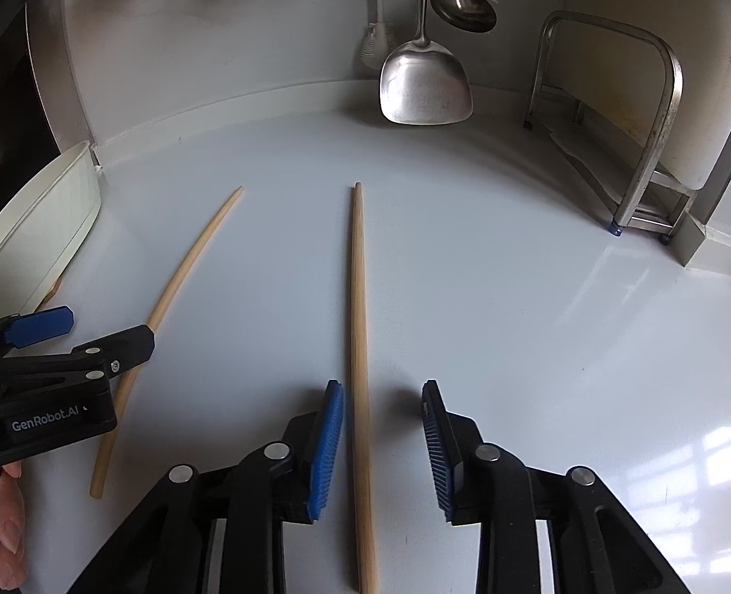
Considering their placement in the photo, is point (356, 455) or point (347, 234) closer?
point (356, 455)

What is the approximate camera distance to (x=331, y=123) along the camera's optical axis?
0.324 metres

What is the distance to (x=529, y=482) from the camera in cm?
5.9

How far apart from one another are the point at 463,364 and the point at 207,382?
0.121 m

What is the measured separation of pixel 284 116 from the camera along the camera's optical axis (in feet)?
1.173

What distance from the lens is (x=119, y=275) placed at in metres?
0.189

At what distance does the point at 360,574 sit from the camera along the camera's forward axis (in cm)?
8.3

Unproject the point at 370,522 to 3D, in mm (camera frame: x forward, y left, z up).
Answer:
(96, -1, -83)

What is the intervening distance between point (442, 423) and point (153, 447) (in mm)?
130

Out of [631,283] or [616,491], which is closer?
[616,491]

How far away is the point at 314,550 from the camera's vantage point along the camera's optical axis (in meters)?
0.089

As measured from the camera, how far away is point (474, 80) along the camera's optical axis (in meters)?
0.316

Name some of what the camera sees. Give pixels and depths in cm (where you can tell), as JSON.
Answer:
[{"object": "metal spatula", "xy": [424, 86], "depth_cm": 26.5}, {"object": "white counter", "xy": [535, 303], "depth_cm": 15.6}, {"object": "steel rack", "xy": [644, 121]}]

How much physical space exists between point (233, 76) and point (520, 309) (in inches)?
16.92

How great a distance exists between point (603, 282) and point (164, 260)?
0.297 meters

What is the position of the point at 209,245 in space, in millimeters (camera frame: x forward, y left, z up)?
(198, 107, 36)

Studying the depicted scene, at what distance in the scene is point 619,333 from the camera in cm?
14.0
